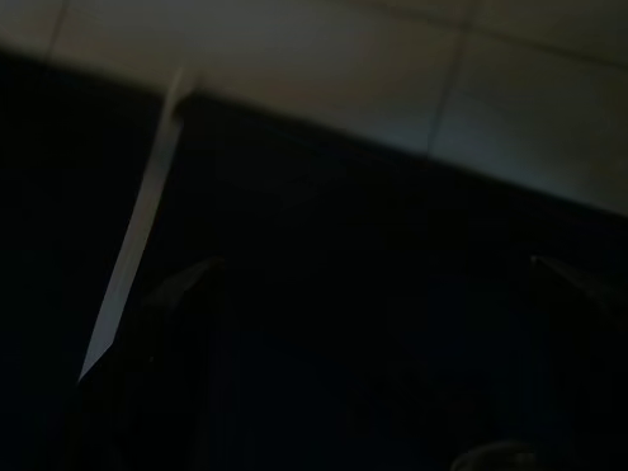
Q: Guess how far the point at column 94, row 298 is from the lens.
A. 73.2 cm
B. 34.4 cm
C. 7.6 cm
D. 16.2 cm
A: A
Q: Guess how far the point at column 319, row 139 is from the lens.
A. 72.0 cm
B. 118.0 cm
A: A
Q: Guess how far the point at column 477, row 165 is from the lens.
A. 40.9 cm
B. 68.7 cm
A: B
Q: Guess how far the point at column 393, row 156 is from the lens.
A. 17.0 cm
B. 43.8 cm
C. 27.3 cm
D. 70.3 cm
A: D
